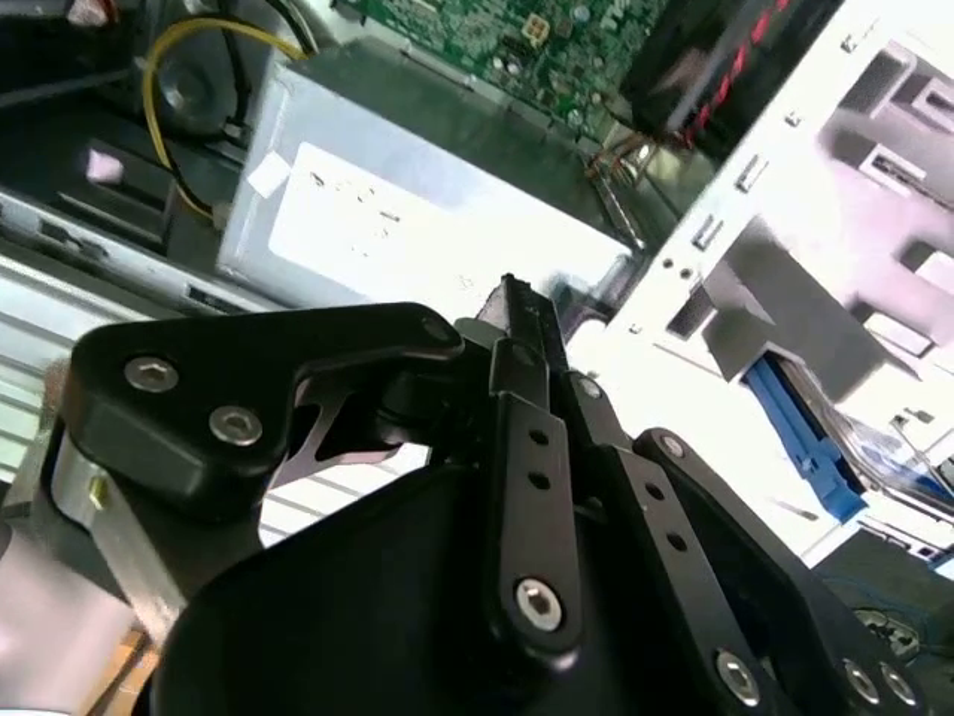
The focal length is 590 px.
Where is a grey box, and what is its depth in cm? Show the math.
Pixel: (392, 185)
Edges: (251, 149), (620, 255)
Apparent size = √((620 − 251)² + (255 − 149)²) = 384 px
True size ≈ 13.3 cm
Depth = focal length × true size / apparent size = 590 × 13.3 / 384 = 20.4 cm
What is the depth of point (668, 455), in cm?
11.2
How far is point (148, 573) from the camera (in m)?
0.069
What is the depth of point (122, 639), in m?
0.411
